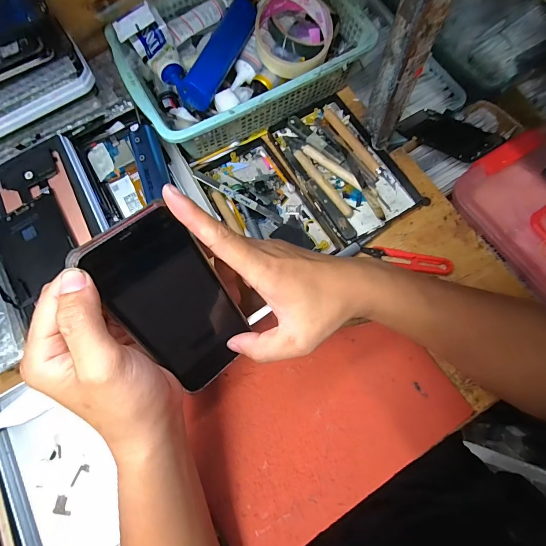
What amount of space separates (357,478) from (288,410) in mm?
86

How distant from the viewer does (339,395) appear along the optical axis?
0.324 m

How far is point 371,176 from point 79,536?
47.5 cm

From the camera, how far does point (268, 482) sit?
1.001 feet

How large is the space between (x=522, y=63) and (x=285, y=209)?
488mm

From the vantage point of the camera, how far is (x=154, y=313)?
24.0 cm

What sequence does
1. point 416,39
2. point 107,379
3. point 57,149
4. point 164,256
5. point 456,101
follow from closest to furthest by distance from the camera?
1. point 107,379
2. point 164,256
3. point 416,39
4. point 57,149
5. point 456,101

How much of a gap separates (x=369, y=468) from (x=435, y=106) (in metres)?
0.526

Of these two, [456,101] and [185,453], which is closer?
[185,453]

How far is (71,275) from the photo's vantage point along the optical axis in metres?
0.195

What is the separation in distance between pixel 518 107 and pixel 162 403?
0.634 meters

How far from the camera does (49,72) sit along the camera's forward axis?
321 mm

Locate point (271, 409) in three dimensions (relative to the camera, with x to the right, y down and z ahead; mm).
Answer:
(-2, 134, 323)

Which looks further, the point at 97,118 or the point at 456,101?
the point at 456,101

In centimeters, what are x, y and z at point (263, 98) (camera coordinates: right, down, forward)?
(-1.0, -18.3, 34.6)

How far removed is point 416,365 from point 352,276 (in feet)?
0.453

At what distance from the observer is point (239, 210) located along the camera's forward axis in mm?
382

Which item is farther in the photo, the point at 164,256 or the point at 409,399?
the point at 409,399

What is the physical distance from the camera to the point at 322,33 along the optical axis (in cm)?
37.4

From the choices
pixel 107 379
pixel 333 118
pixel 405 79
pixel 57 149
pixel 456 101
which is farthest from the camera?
pixel 456 101

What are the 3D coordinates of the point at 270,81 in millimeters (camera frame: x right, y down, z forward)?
(-3, -217, 373)

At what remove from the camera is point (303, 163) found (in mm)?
393

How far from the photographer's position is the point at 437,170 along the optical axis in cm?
48.5
